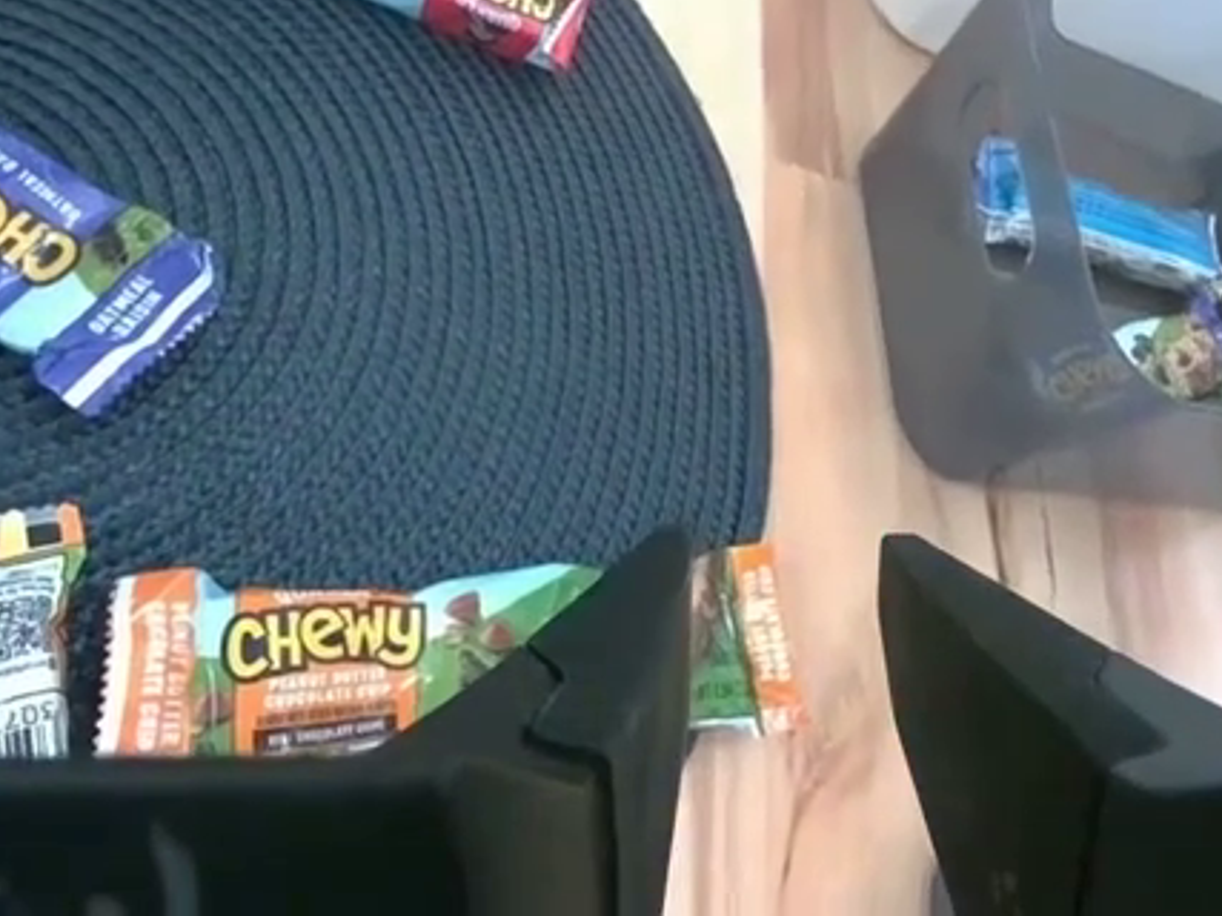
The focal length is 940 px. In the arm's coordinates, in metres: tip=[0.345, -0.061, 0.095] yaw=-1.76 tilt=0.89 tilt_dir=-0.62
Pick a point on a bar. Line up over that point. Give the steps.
Bar: at (402, 659)
Going straight down, the gripper lands at: (516, 680)
Error right in the image ~ -0.026 m
Error up in the image ~ 0.000 m
Image right, in the arm's axes = (cos(yaw), sin(yaw)) = (cos(-1.76), sin(-1.76)) = (-0.188, -0.982)
Image up, in the arm's axes = (-sin(yaw), cos(yaw)) = (0.982, -0.188)
Move = error right * image right + error up * image up = -0.026 * (-0.188, -0.982) + 0.000 * (0.982, -0.188) = (0.005, 0.026) m
New position = tip + move = (0.345, -0.061) + (0.005, 0.026) = (0.350, -0.035) m
Distance to move = sqrt(0.005**2 + 0.026**2) = 0.026 m
Lined up to begin with (within 0.02 m)? 0.026 >= 0.02, so no
